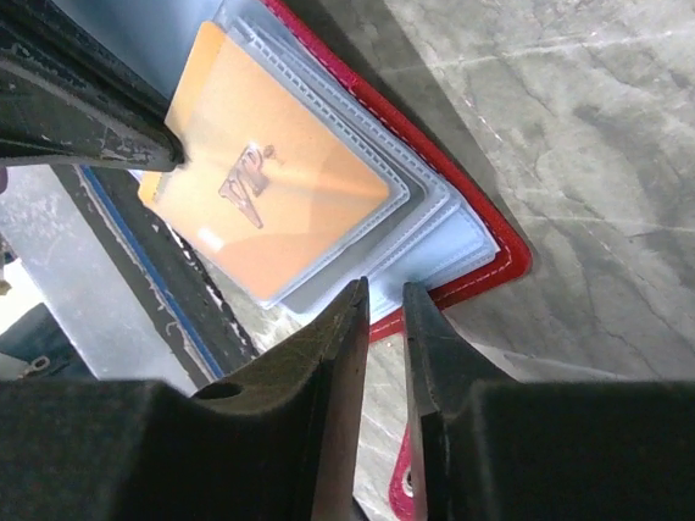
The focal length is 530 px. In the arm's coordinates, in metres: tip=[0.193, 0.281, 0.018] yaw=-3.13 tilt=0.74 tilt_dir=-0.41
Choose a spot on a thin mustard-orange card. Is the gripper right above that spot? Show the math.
Thin mustard-orange card: at (272, 192)
Spot straight below the gripper: (388, 289)
Offset right in the image ≈ -0.028 m
Offset up in the image ≈ 0.028 m
Image right, in the arm's axes = (cos(yaw), sin(yaw)) = (cos(-3.13), sin(-3.13)) = (-1.000, -0.012)
Image up, in the arm's axes = (-sin(yaw), cos(yaw)) = (0.012, -1.000)
Move = offset right × image right + offset up × image up = -0.028 × (-1.000, -0.012) + 0.028 × (0.012, -1.000) = (0.028, -0.028) m
Goal = tip + move = (0.193, 0.281) + (0.028, -0.028) = (0.221, 0.253) m
Length of the move = √(0.028² + (-0.028)²) = 0.040 m
Lined up (within 0.02 m)? 0.040 ≥ 0.02, so no
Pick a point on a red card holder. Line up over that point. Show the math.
Red card holder: at (512, 261)
Spot straight below the gripper: (388, 289)
Offset right in the image ≈ 0.033 m
Offset up in the image ≈ 0.023 m
Image right, in the arm's axes = (cos(yaw), sin(yaw)) = (cos(-3.13), sin(-3.13)) = (-1.000, -0.012)
Image up, in the arm's axes = (-sin(yaw), cos(yaw)) = (0.012, -1.000)
Move = offset right × image right + offset up × image up = 0.033 × (-1.000, -0.012) + 0.023 × (0.012, -1.000) = (-0.033, -0.023) m
Goal = tip + move = (0.193, 0.281) + (-0.033, -0.023) = (0.160, 0.258) m
Length of the move = √((-0.033)² + (-0.023)²) = 0.040 m
Lined up before the move (within 0.02 m)? 0.040 ≥ 0.02, so no
